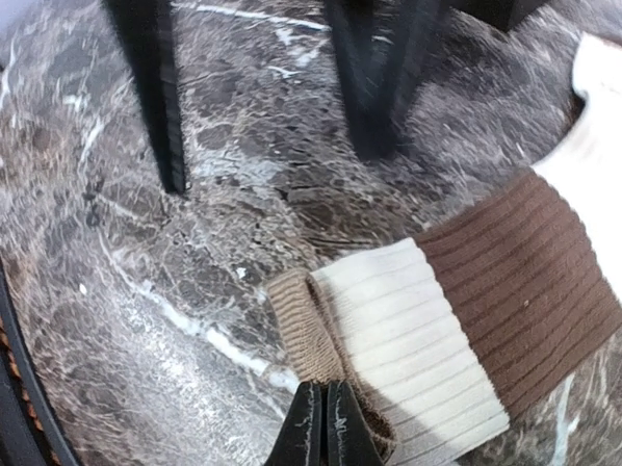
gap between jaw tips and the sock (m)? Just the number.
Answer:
0.046
